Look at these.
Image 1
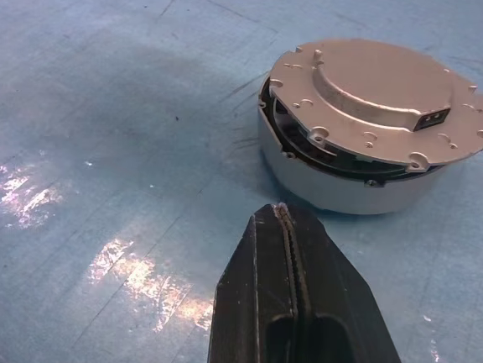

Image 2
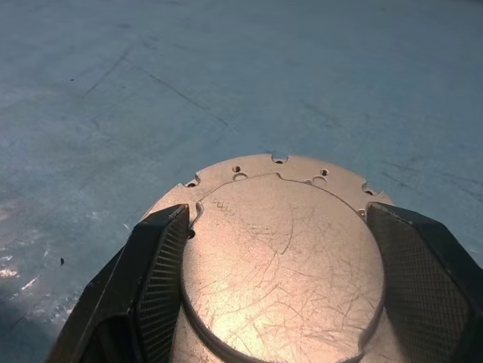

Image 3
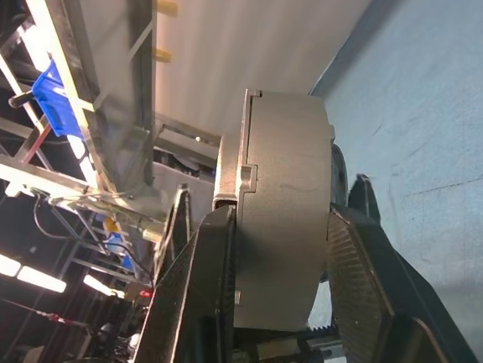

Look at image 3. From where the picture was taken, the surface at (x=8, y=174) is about 34.8 inches away.
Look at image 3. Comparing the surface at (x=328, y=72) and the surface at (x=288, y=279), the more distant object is the surface at (x=328, y=72).
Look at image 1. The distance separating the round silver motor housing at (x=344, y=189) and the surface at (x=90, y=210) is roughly 4.7 inches.
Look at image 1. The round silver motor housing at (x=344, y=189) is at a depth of 5.3 inches.
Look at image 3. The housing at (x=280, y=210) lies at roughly 3.6 inches from the camera.
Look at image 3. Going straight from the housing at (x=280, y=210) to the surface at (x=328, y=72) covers 27.8 inches.
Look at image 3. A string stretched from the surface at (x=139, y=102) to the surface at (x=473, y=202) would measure 31.2 inches.
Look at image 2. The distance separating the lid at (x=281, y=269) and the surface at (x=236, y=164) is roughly 1.9 inches.
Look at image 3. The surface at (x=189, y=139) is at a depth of 44.8 inches.
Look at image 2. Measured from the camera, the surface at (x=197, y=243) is 3.7 inches away.
